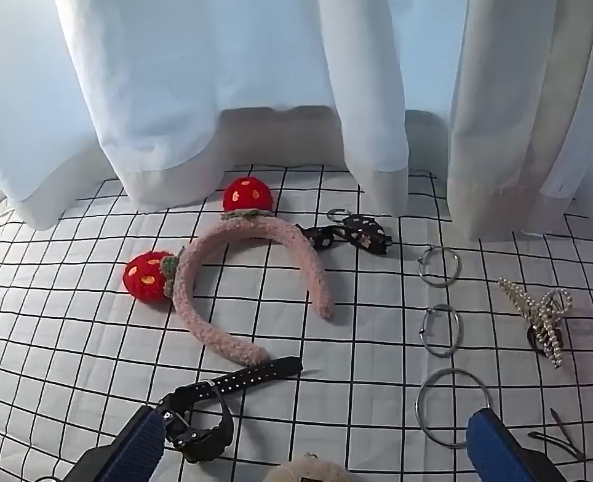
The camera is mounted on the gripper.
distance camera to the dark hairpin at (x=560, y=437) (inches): 9.7
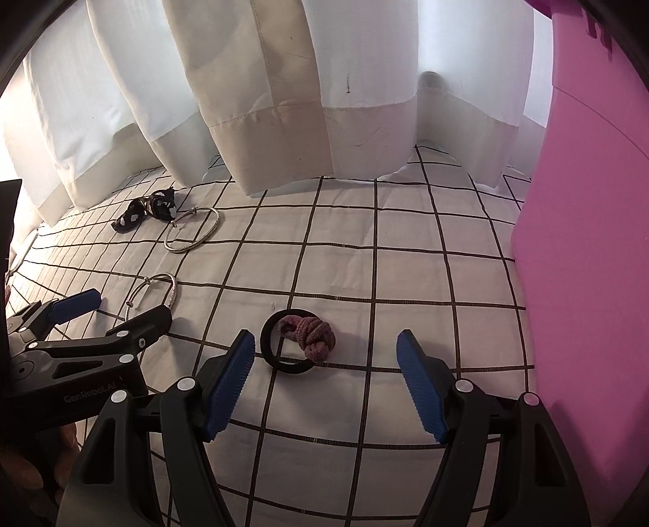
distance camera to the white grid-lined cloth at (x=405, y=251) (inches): 6.0
